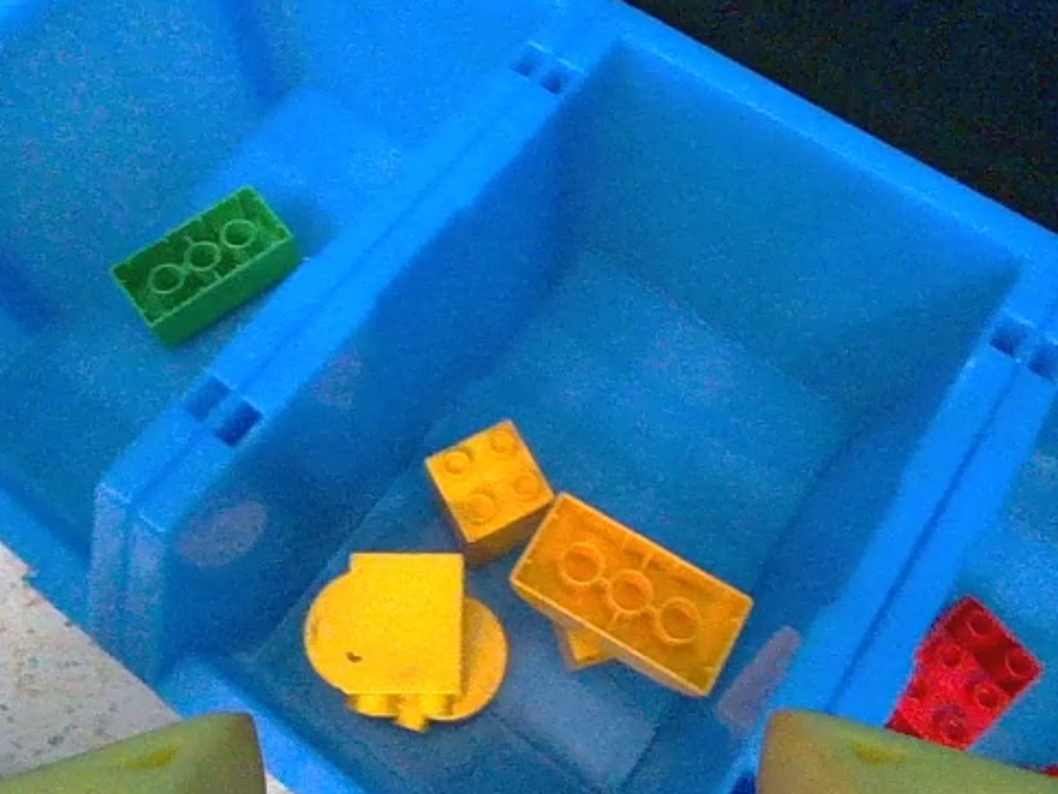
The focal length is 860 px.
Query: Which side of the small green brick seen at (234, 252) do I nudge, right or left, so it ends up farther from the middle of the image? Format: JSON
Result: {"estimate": "right"}
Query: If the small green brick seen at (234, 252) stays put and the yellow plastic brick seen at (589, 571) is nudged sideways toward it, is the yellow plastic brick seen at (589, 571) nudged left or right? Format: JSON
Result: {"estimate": "left"}
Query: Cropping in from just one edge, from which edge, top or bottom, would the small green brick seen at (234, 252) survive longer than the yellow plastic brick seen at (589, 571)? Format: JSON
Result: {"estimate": "bottom"}
